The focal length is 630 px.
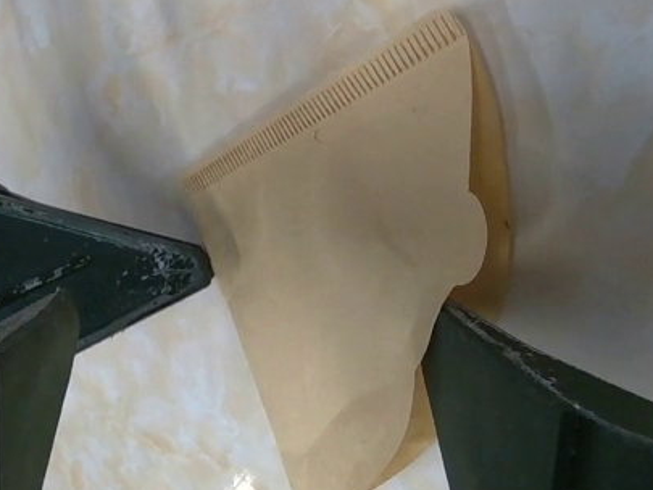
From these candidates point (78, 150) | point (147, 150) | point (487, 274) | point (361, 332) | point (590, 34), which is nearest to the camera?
point (590, 34)

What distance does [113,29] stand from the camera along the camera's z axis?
0.218m

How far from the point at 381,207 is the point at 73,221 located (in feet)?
0.294

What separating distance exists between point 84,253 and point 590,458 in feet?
0.475

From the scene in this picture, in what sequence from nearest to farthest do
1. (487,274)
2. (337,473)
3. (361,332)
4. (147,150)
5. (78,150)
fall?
(487,274) → (361,332) → (337,473) → (147,150) → (78,150)

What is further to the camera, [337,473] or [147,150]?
[147,150]

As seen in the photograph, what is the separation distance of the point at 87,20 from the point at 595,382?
211 mm

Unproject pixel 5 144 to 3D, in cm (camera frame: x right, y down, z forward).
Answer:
(-15.8, -5.0, 29.5)

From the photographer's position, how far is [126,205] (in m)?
0.238

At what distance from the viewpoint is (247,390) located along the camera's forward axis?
0.711 feet

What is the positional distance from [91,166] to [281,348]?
116mm

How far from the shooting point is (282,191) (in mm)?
182

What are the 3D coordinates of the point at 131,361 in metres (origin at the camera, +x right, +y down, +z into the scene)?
(-0.083, 0.050, 0.263)

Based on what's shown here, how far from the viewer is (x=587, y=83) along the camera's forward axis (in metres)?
0.127

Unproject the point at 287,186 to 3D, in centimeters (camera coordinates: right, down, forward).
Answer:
(-1.1, -1.7, 18.0)

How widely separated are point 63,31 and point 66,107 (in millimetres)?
30

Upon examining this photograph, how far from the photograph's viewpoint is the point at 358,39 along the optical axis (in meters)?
0.156

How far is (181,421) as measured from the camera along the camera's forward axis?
24.8 cm

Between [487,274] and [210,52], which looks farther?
[210,52]

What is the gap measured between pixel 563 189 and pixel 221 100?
0.342 ft

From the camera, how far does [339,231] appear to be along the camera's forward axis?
0.170 metres

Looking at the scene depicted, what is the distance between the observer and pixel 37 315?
12.0 centimetres

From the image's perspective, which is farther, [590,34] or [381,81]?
[381,81]
